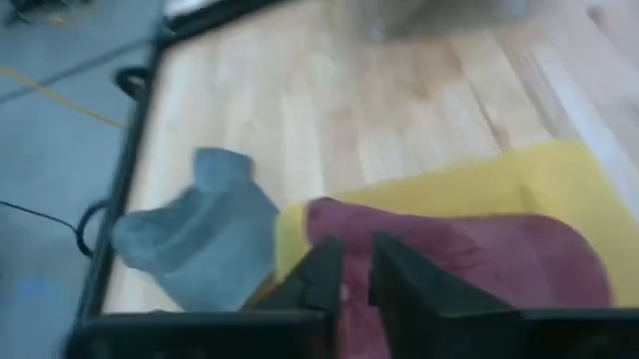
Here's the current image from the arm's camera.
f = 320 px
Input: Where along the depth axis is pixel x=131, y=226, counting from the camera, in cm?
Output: I'd say 36.8 cm.
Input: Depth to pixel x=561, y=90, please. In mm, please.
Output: Looks like 330 mm.
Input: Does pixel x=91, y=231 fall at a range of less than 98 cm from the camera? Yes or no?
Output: No
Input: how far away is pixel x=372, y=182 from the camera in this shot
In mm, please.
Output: Close to 356 mm.
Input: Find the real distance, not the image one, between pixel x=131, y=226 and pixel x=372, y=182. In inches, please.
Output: I get 11.0 in.
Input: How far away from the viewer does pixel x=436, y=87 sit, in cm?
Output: The camera is 38.4 cm from pixel x=436, y=87.
